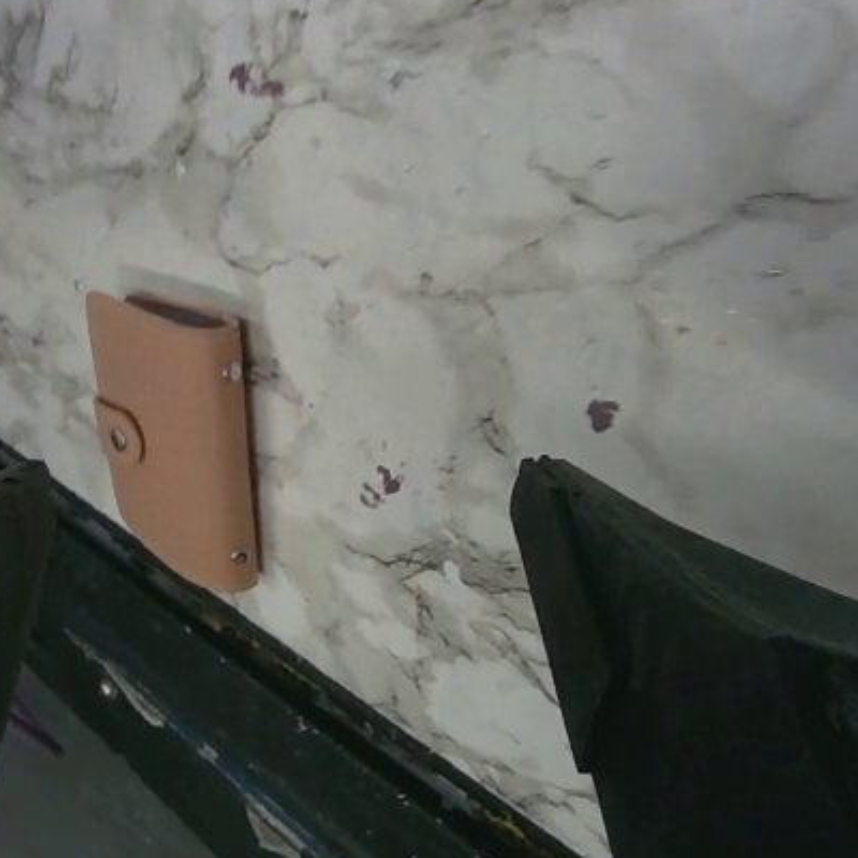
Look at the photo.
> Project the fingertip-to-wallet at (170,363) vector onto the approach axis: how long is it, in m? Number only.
0.112
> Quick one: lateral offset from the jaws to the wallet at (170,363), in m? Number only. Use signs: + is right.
-0.047
